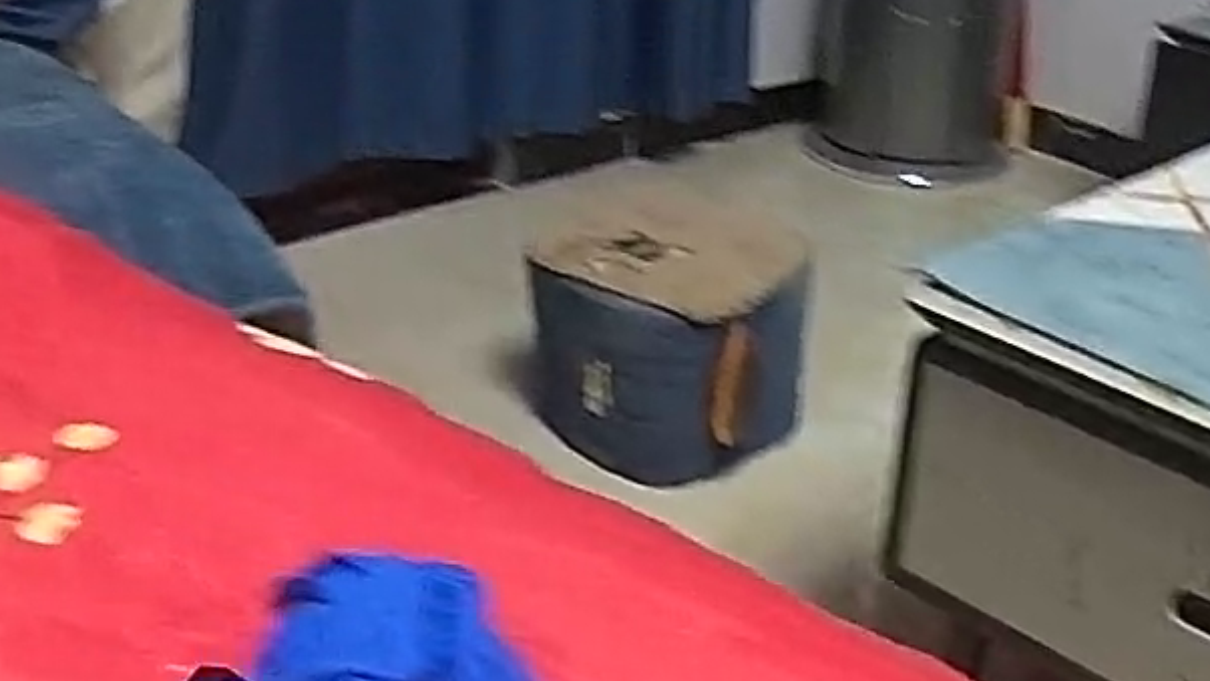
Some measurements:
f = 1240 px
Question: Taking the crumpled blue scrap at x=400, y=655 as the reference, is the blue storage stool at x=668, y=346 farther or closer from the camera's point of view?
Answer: farther

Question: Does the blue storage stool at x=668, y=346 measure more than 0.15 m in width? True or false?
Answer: True

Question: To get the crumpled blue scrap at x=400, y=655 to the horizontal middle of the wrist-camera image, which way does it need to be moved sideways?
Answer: right

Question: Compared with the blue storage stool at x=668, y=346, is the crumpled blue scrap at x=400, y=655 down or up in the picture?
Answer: down

